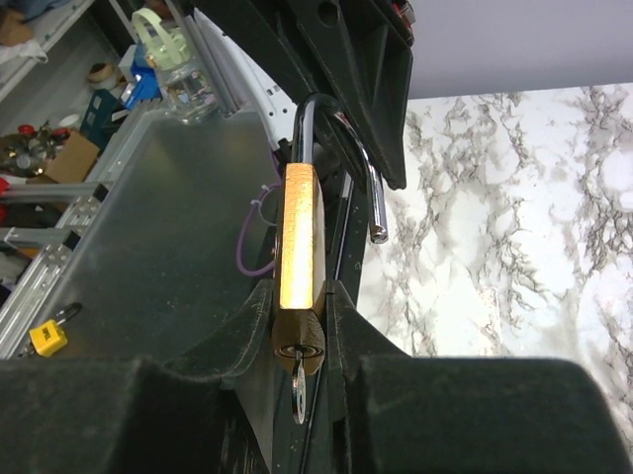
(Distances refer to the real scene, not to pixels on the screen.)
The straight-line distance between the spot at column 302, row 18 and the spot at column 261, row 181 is 0.554 m.
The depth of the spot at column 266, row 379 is 0.113 m.
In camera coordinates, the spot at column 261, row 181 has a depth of 0.704 m.
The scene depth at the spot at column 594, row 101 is 0.627 m.
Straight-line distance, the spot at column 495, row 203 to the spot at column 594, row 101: 0.269 m.
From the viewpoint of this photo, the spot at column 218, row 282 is 0.599 m away.
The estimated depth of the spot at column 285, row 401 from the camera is 0.477 m.
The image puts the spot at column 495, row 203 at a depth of 0.563 m.
